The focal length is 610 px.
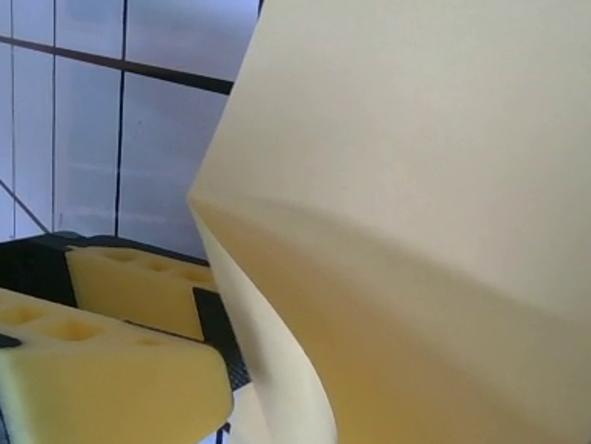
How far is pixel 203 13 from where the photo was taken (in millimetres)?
187

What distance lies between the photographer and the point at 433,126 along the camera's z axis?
11.4cm

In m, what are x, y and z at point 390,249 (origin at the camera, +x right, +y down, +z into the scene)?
(0.020, 0.006, 0.124)

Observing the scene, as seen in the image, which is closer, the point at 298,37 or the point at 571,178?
the point at 571,178

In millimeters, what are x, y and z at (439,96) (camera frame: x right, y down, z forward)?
(27, -23, 112)

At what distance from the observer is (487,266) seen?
10.4cm

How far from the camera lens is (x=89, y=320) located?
0.12m

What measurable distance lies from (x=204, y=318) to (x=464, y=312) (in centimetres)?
6.7

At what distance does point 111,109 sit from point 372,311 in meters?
0.17

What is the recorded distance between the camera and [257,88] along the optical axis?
0.16 metres

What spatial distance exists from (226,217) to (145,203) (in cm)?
6.5

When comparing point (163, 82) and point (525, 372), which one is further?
point (163, 82)

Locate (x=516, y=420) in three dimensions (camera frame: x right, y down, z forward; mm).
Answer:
(38, 34, 100)

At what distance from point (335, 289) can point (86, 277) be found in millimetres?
68

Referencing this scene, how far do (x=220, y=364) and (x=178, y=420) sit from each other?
13 millimetres

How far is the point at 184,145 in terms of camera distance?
0.20m

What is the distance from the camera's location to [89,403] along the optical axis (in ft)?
0.34

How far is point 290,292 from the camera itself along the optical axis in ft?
0.50

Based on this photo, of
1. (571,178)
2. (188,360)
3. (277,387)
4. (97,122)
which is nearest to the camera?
(571,178)

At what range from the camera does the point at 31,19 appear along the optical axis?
356 millimetres

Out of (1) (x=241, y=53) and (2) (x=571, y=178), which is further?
(1) (x=241, y=53)

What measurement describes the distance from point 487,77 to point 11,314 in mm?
98

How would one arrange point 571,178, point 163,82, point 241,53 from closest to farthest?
point 571,178
point 241,53
point 163,82
